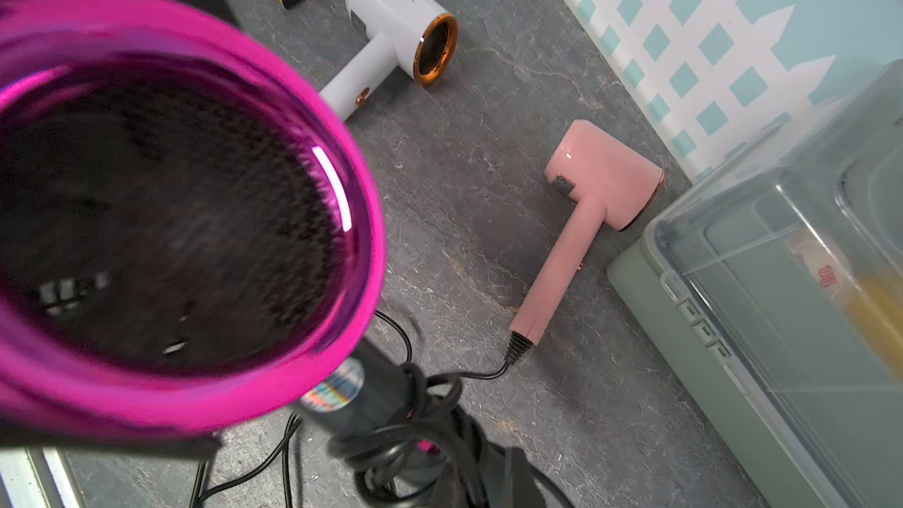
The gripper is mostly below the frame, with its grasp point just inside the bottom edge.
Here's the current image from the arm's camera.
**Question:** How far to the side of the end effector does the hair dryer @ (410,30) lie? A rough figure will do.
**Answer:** 7 cm to the left, roughly.

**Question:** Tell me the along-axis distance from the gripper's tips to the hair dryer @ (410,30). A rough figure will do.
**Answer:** The hair dryer @ (410,30) is 38 cm ahead.

